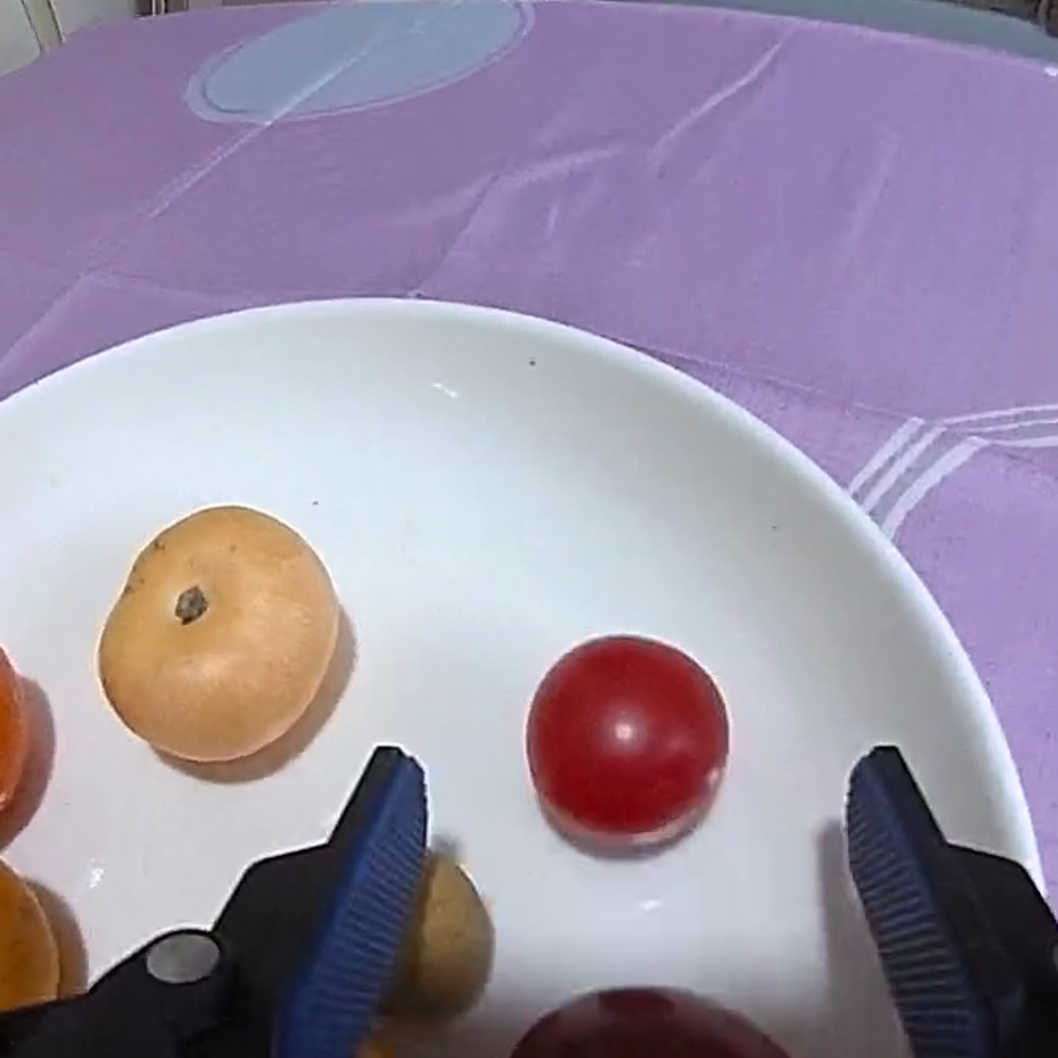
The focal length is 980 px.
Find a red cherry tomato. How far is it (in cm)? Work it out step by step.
Location: (627, 727)
Edges: (627, 637), (627, 848)
Size in the image = 848 − 637 = 211 px
Actual size ≈ 3.2 cm
Depth = focal length × actual size ÷ size in the image = 980 × 3.2 ÷ 211 = 14.9 cm
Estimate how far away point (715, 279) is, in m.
0.263
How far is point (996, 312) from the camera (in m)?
0.249
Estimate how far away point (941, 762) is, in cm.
13.2
